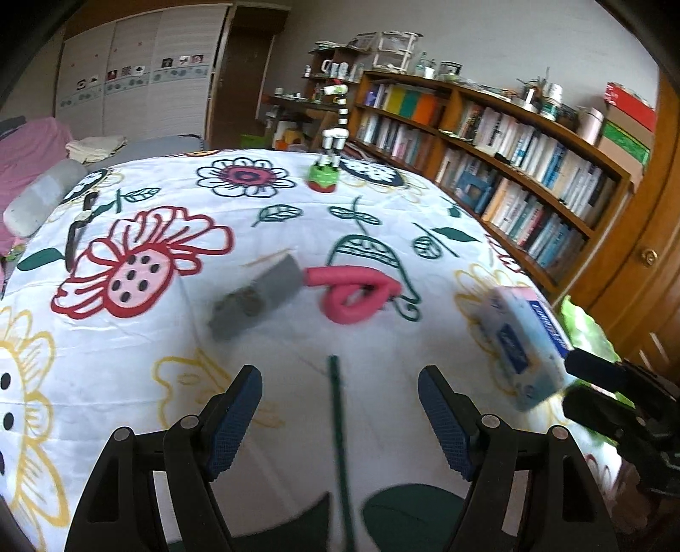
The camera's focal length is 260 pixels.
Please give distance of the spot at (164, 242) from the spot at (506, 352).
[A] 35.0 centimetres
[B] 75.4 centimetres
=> [A] 35.0 centimetres
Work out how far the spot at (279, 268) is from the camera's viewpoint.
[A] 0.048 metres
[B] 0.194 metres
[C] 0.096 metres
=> [B] 0.194 metres
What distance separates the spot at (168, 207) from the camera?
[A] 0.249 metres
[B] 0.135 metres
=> [A] 0.249 metres
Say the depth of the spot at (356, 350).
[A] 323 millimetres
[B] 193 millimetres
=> [B] 193 millimetres
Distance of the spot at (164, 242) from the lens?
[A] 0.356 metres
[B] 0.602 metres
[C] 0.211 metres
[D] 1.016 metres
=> [C] 0.211 metres
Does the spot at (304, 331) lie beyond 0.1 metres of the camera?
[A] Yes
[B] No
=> [A] Yes
